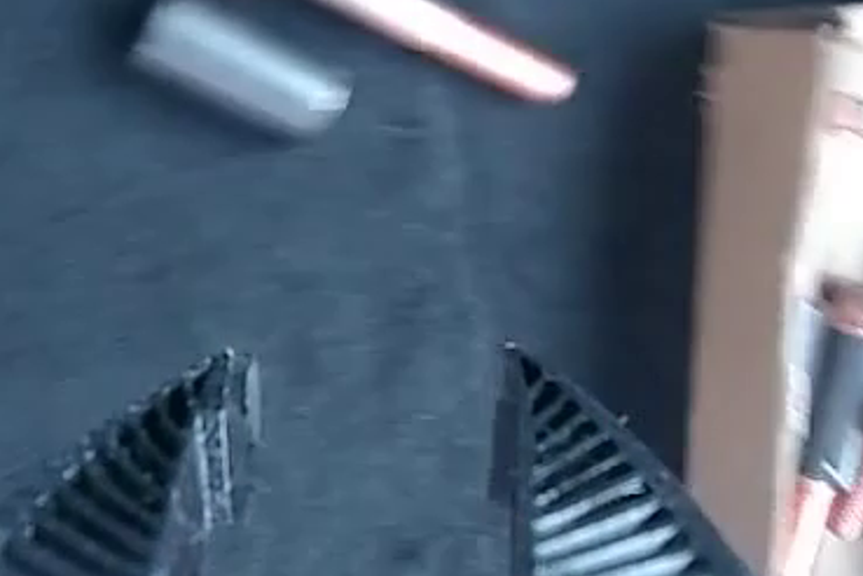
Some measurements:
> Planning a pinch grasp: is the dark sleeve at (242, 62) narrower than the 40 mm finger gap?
yes
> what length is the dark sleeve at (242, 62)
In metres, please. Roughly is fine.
around 0.04 m
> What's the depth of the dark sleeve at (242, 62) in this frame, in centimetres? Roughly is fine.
around 19 cm
